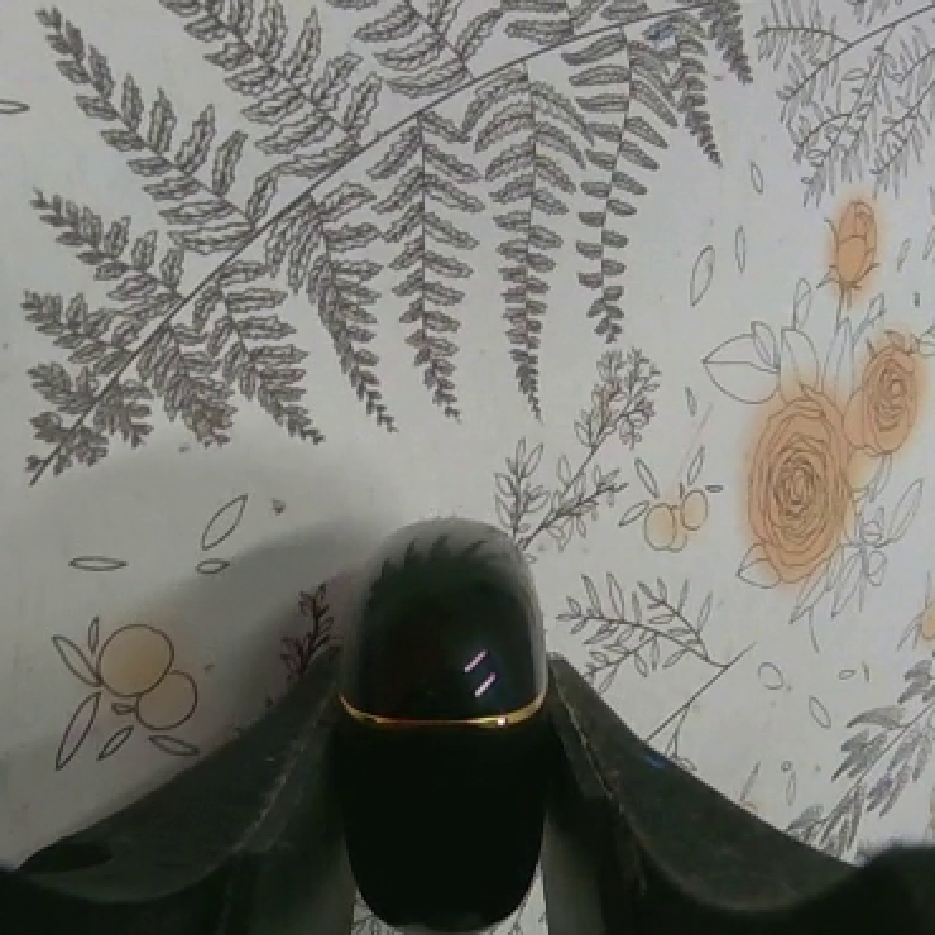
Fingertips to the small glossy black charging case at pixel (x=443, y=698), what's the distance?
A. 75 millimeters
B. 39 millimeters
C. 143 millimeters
B
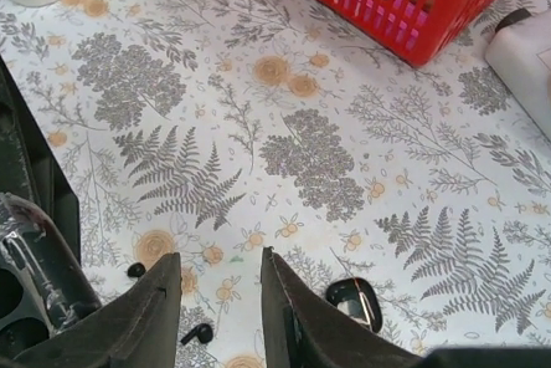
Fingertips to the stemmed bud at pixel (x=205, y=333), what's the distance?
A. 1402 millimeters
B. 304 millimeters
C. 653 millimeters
B
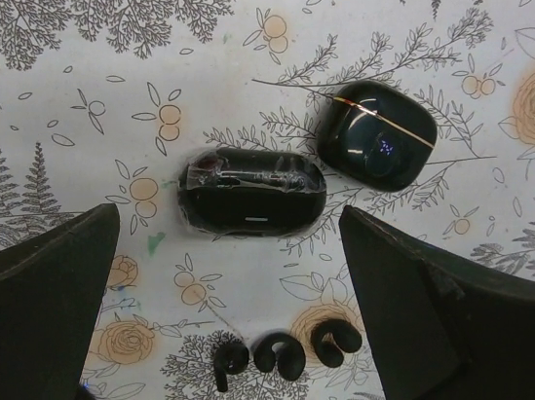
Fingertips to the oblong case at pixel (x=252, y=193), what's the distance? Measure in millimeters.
16 millimeters
